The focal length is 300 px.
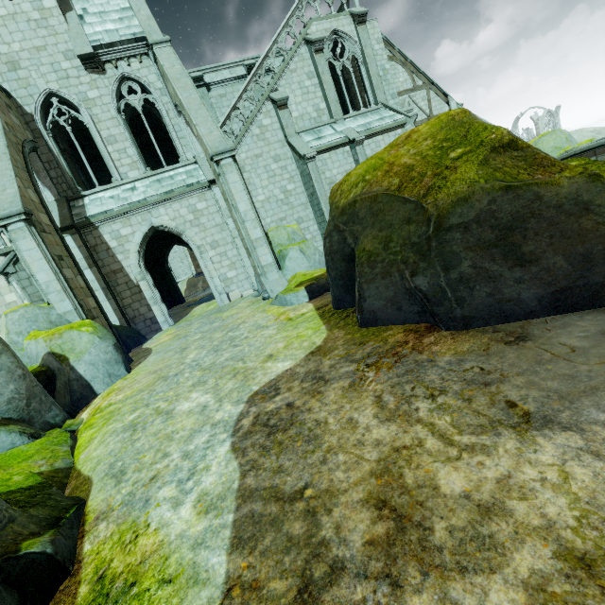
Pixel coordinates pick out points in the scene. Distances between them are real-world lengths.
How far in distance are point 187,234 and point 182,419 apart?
38.6ft

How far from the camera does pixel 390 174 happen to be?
6.03m

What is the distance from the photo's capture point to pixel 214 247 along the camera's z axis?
605 inches

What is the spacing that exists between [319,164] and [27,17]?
1385cm

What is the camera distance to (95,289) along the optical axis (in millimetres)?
13680

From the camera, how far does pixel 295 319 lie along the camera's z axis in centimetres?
804

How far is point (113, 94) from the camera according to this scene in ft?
45.6

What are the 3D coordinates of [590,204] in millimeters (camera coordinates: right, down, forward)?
(3685, -1253, 3873)

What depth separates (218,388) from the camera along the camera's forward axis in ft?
18.4

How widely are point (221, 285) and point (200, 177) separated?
209 inches

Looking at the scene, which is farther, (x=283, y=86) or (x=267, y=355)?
(x=283, y=86)

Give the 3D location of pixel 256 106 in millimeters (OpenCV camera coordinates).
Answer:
(-2494, -10669, 16453)

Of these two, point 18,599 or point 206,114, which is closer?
point 18,599

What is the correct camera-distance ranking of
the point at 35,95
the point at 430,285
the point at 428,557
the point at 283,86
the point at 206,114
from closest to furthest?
the point at 428,557
the point at 430,285
the point at 206,114
the point at 35,95
the point at 283,86

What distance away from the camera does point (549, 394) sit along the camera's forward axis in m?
2.73

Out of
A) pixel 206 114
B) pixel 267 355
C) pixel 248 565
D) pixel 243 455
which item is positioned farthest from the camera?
pixel 206 114

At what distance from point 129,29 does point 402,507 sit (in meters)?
19.9

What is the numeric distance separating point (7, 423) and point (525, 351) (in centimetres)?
897

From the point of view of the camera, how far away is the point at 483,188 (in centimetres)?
434

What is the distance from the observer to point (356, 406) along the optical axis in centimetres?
361

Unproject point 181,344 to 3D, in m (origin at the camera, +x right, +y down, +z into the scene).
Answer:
(-4.17, 1.44, 10.38)

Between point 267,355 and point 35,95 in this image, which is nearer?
point 267,355

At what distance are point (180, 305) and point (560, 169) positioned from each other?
24.6 metres
